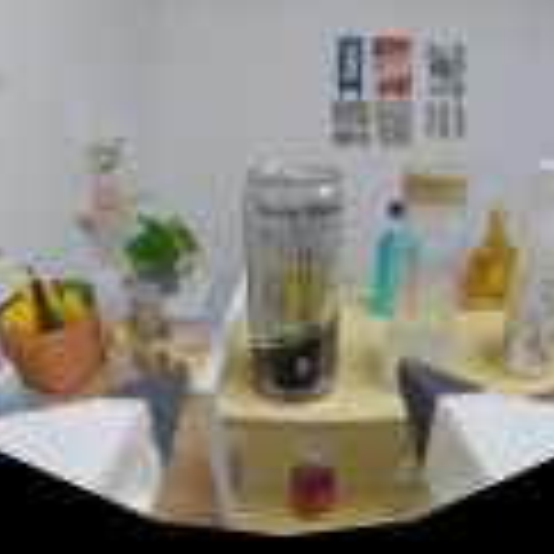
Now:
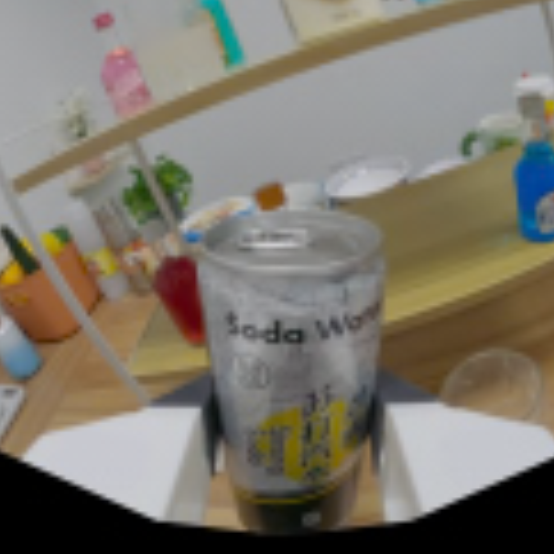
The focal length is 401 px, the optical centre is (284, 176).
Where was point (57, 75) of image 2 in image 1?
[102, 94]
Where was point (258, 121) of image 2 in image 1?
hidden
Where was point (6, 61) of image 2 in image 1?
[61, 64]
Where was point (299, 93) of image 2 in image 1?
hidden
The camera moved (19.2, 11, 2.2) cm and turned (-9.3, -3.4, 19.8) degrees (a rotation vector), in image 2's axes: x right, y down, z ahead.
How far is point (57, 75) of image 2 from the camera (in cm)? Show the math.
Same point in image 1: (102, 94)
Lens distortion: too large to triangulate
Depth by eye ~ 143.3 cm
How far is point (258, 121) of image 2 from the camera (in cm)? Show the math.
Same point in image 1: hidden, so can't triangulate
Depth by eye ~ 206.6 cm
